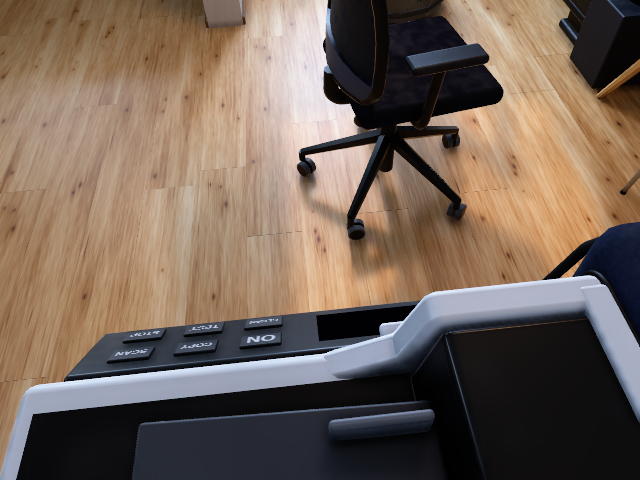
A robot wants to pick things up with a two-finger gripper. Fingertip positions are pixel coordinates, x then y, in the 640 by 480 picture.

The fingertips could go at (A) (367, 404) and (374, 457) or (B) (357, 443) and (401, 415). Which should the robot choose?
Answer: A

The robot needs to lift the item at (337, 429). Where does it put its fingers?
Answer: [[373, 405], [381, 454]]

